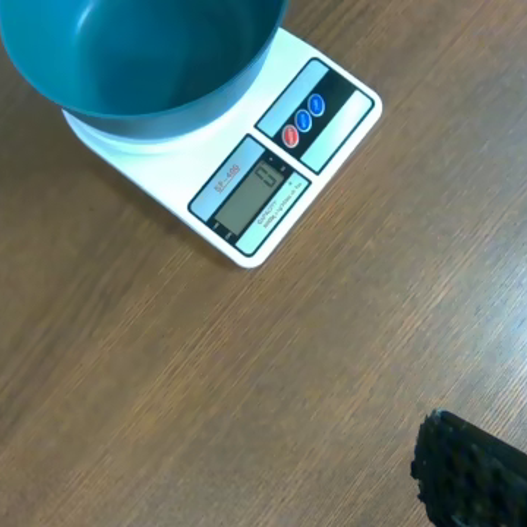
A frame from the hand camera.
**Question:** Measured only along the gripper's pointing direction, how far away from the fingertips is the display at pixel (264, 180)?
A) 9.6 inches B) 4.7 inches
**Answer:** A

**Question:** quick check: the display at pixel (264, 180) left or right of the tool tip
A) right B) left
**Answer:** A

